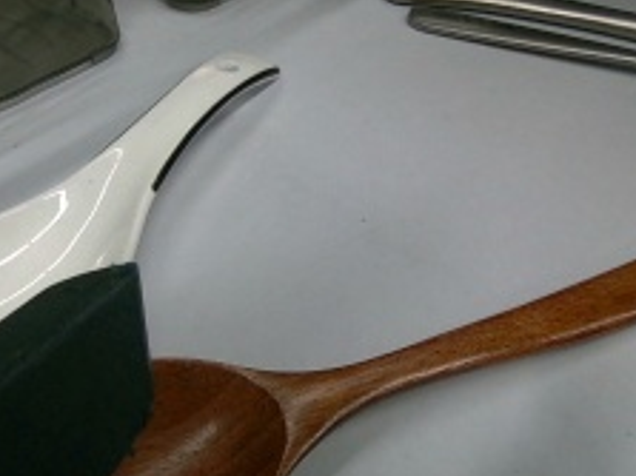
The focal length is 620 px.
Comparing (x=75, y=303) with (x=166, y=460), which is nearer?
(x=75, y=303)

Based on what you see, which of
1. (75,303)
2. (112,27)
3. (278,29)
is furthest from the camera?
(278,29)

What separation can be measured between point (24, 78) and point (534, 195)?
5.80 inches

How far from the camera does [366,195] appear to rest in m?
0.171

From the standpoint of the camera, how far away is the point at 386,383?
0.126 metres

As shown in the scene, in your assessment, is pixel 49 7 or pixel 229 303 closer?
pixel 229 303

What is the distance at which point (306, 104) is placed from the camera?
0.633 feet

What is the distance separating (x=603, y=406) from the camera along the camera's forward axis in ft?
0.437

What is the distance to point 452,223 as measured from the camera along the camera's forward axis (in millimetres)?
165

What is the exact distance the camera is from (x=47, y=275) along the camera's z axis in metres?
0.138

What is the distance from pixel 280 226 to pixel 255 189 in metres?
0.014

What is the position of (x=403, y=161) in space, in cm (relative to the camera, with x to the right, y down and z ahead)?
(2.5, -2.2, 17.9)

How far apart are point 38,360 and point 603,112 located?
18.9cm

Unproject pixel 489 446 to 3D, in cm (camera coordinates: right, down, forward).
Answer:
(3.6, 4.4, 12.7)

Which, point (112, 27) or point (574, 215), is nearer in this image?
point (574, 215)

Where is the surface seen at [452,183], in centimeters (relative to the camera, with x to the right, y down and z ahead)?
(3.9, -1.6, 17.5)

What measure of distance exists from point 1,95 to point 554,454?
169 mm

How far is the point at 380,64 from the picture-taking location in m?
0.207

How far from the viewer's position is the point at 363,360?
13.0 cm

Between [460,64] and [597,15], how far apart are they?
6.3 cm

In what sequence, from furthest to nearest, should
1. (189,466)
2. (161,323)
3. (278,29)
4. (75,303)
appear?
1. (278,29)
2. (161,323)
3. (189,466)
4. (75,303)

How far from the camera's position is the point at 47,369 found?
6.7cm

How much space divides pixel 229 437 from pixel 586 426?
0.077m
